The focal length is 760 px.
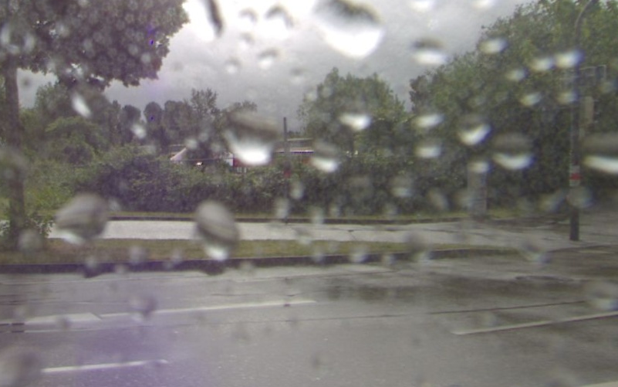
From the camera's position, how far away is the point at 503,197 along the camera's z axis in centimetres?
3016

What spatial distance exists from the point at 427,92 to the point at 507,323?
29.1 meters

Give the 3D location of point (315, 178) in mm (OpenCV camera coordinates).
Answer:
(119, -490, 25777)

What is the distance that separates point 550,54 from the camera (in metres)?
31.9

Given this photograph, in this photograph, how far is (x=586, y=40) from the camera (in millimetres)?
30667

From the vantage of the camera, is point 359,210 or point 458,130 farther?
point 458,130

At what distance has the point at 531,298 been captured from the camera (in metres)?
10.3

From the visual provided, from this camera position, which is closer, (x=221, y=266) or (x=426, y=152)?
(x=221, y=266)

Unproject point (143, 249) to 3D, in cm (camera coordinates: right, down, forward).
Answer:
(-339, 110, 1531)

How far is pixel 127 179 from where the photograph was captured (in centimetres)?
2871

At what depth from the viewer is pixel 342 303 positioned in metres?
9.42

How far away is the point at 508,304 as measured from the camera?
9.85 m

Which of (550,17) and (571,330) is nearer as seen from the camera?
(571,330)

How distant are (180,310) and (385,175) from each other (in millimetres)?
18323

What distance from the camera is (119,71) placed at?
580 inches

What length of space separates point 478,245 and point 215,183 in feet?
37.7

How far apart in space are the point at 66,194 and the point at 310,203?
33.7ft

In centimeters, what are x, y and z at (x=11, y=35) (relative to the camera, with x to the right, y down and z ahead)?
(-606, -313, 1474)

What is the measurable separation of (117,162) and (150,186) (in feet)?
7.02

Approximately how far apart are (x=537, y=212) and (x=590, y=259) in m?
11.1

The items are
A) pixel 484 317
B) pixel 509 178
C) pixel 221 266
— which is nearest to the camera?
pixel 484 317

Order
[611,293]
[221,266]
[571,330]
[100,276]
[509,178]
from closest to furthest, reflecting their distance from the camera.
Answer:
[571,330]
[611,293]
[100,276]
[221,266]
[509,178]

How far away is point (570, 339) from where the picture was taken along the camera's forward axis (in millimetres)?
7728
